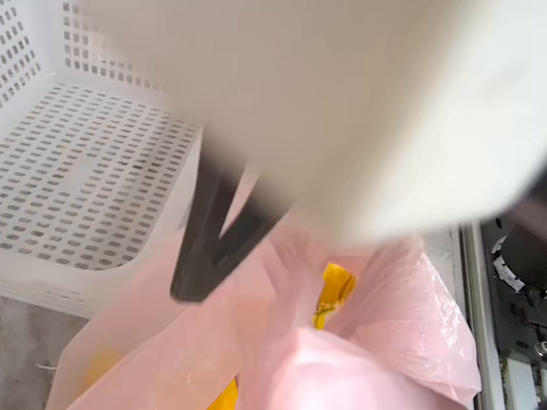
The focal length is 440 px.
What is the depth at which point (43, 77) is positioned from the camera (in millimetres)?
503

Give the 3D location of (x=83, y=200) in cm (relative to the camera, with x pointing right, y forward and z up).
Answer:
(-17.6, 40.9, 0.2)

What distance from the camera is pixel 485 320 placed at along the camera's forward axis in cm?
40.4

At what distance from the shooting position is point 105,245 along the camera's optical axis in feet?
1.242

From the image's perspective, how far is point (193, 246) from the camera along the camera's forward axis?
13.0 centimetres

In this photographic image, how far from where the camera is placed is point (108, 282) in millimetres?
243

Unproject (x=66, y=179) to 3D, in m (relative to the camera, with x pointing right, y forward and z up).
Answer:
(-0.196, 0.418, 0.021)

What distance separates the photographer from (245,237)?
148mm

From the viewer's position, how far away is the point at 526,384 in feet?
1.211

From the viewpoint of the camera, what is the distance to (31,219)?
1.248 feet

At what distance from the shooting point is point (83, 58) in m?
0.513
